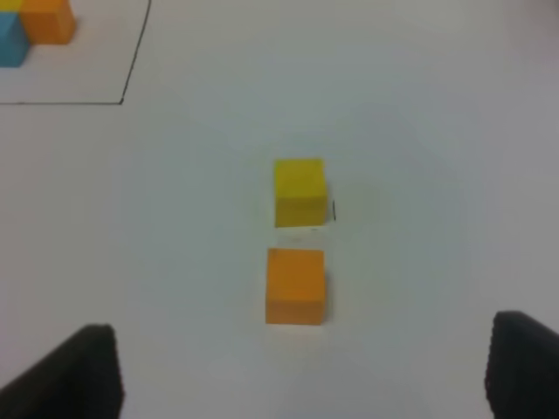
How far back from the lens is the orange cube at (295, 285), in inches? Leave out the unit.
14.0
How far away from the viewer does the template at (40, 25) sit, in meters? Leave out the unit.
0.552
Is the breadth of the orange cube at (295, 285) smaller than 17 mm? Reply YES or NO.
NO.
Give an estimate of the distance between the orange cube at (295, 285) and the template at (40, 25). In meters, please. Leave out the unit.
0.405
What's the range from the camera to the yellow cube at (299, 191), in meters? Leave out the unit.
0.403
